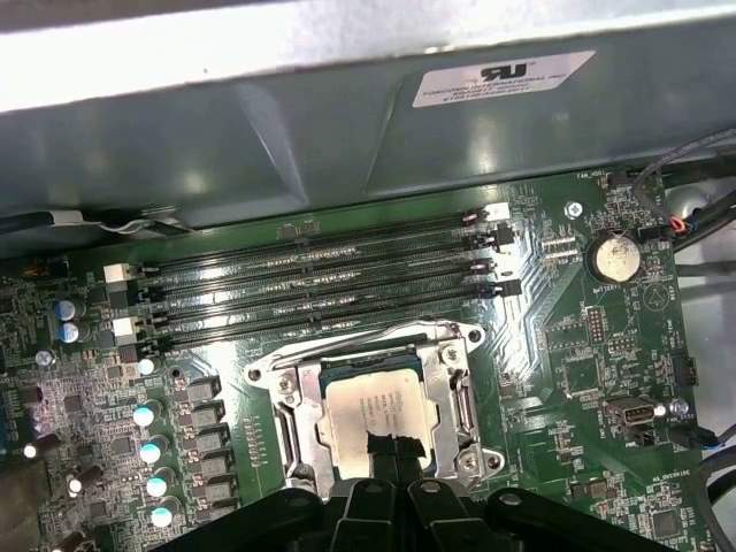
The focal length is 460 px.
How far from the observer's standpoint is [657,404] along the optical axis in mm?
193

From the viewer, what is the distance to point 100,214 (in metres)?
0.15

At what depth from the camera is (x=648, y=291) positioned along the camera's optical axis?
0.668ft

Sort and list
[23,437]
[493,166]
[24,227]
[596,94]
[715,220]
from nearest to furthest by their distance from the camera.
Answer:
[596,94] → [24,227] → [493,166] → [23,437] → [715,220]

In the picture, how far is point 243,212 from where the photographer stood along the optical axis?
18.0cm

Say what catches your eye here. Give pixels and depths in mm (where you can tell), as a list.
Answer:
- cpu (375, 403): 188 mm
- metal-framed socket (292, 407): 189 mm
- case wall (344, 127)

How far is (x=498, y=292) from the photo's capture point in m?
0.19

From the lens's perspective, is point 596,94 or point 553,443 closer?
point 596,94

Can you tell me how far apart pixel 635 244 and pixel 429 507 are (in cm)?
15.2

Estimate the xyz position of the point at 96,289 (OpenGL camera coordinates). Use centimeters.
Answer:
(-11.2, -0.3, -18.8)

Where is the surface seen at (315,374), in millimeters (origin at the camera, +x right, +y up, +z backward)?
(-21, -38, -188)

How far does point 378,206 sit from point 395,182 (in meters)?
0.03

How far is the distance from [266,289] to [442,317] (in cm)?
7.5

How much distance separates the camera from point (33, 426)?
187 mm

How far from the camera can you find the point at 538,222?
0.654 ft

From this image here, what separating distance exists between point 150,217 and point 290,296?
0.201ft

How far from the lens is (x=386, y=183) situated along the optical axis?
16.2 cm

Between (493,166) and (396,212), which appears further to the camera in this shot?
(396,212)
